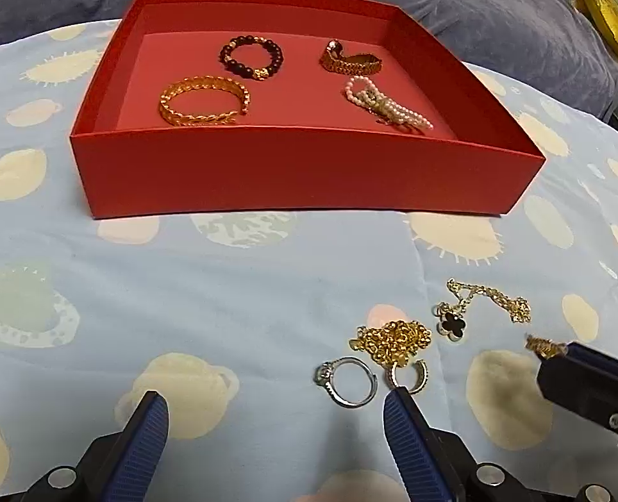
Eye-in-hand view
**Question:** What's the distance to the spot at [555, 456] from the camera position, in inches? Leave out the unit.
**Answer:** 5.6

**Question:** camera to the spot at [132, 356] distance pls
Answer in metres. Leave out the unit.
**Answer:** 0.135

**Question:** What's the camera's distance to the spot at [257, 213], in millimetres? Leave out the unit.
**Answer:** 191

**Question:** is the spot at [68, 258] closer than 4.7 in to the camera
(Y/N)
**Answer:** N

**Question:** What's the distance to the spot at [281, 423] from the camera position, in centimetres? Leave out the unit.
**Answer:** 13.2

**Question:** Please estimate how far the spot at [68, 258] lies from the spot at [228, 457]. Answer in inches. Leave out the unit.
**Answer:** 4.4

